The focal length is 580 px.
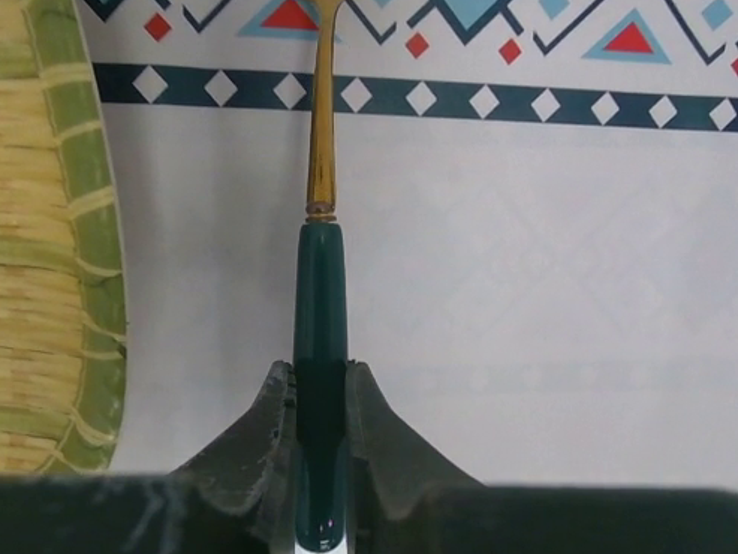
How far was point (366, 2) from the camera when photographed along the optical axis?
15.8 centimetres

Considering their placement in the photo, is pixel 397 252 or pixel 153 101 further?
pixel 397 252

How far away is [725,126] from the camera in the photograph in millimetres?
184

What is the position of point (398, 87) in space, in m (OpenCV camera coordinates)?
(0.008, -0.052, 0.165)

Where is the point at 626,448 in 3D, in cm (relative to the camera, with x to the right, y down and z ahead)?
(8.9, 5.9, 20.3)

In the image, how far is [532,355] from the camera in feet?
0.622

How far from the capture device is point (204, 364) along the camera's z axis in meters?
0.170

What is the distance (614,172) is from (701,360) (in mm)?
73

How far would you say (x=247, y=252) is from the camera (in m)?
0.166

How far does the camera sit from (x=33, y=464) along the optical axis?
14.1 cm

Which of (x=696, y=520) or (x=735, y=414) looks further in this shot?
(x=735, y=414)

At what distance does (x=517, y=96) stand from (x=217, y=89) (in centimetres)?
8.4

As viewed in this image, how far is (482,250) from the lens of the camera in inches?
7.05

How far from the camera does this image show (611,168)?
18.1 cm

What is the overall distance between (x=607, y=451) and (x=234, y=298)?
0.137 m

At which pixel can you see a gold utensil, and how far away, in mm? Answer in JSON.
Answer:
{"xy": [316, 289], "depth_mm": 140}

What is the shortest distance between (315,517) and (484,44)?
13.4 cm

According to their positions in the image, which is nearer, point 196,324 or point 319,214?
point 319,214
